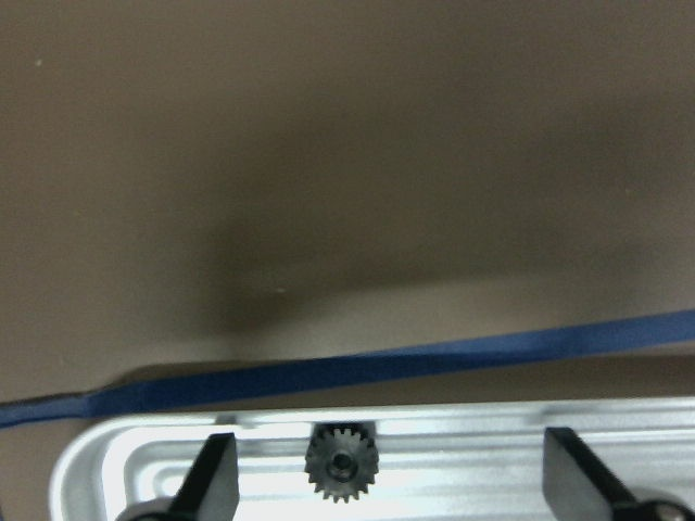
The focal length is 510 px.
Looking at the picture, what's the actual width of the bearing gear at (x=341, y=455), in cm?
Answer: Probably around 2.1 cm.
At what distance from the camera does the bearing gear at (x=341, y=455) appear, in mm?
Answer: I'd say 149 mm.
